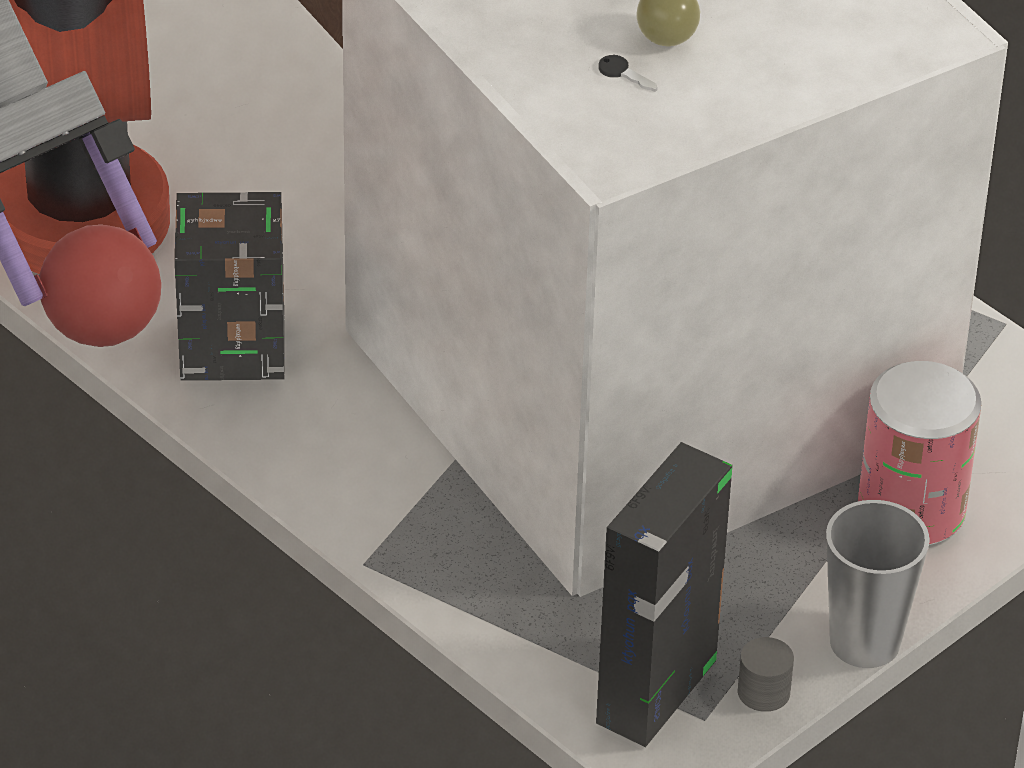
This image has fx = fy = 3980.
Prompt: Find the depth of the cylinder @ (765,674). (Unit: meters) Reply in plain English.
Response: It's about 2.56 metres away.

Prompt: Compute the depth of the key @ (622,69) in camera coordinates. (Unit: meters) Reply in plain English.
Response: Estimated at 2.51 metres.

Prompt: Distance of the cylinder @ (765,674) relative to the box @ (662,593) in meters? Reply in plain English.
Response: 0.13 metres or so.

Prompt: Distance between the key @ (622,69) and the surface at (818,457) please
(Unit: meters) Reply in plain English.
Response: It's about 0.34 metres.

